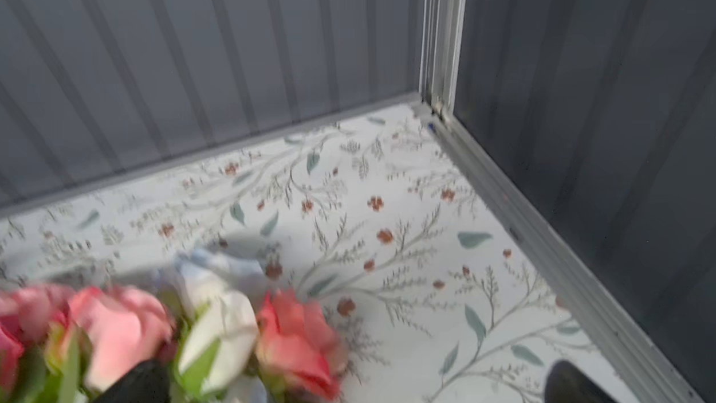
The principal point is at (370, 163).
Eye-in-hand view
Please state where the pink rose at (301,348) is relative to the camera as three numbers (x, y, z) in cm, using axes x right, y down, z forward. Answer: (-3.4, 11.0, 24.2)
